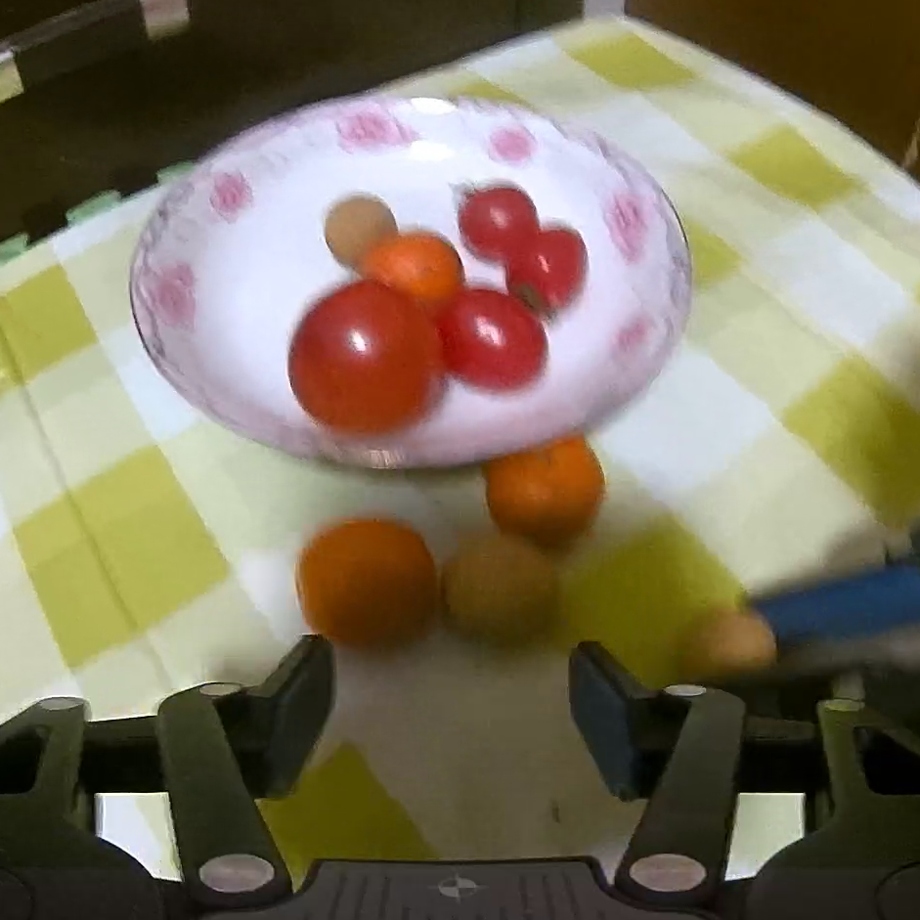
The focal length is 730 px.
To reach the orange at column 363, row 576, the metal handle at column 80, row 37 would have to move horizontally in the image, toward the right.
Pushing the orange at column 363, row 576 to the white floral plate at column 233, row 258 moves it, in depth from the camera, farther
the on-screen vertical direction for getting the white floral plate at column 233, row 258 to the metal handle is up
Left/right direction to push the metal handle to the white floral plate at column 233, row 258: right.
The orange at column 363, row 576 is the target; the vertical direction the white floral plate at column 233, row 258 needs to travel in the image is down.
